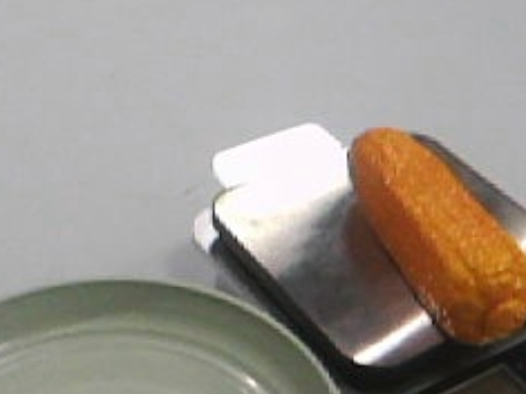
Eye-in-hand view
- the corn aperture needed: 0.044m
